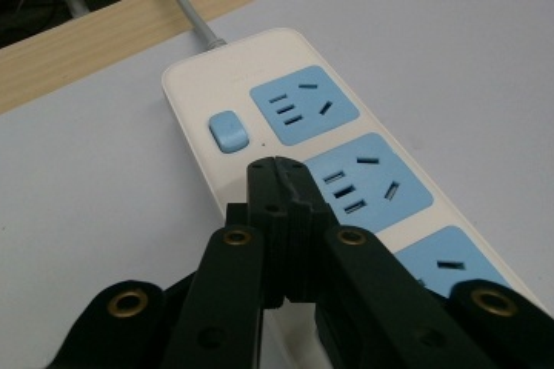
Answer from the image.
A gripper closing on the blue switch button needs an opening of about 0.012 metres.
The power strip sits 0.138 metres from the camera.
